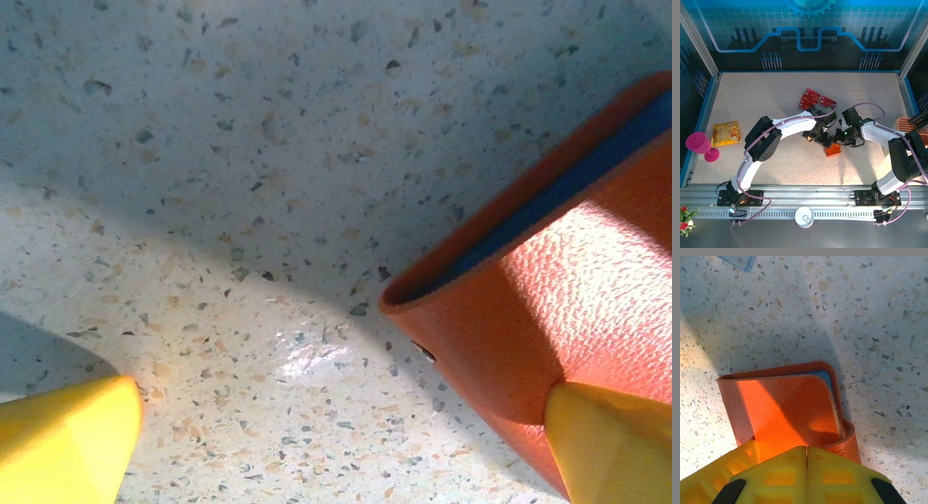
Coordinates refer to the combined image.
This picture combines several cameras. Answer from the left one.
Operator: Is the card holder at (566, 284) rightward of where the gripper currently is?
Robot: yes
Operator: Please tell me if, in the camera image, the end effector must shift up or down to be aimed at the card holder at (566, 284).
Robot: up
